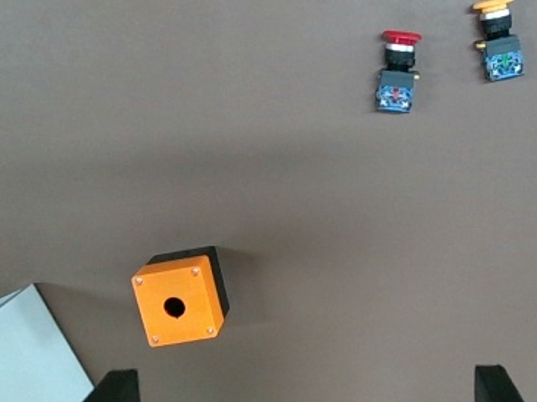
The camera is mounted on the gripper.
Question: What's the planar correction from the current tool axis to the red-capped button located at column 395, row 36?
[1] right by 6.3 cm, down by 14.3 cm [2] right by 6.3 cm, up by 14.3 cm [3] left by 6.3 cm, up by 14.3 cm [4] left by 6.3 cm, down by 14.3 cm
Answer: 2

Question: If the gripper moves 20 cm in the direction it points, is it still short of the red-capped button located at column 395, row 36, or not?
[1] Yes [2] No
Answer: 1

